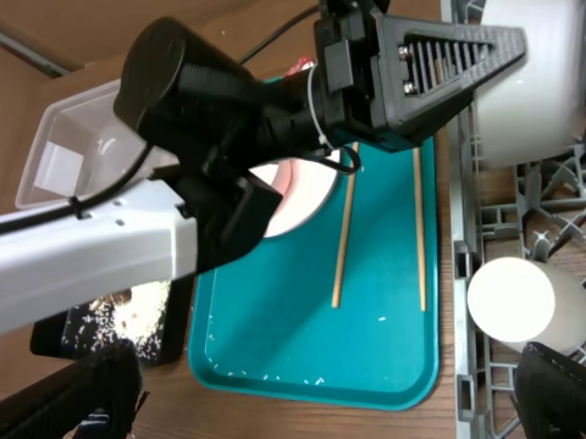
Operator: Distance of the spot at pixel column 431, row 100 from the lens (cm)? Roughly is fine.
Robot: 22 centimetres or so.
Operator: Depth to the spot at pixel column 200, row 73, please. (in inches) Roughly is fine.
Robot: 9 inches from the camera.
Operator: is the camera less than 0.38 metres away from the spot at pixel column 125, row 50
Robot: No
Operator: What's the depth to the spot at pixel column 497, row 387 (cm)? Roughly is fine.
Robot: About 32 centimetres.
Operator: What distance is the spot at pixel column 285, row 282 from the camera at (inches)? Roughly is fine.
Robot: The depth is 19 inches.
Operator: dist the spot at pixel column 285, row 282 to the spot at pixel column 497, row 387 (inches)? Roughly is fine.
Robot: Somewhere around 10 inches.
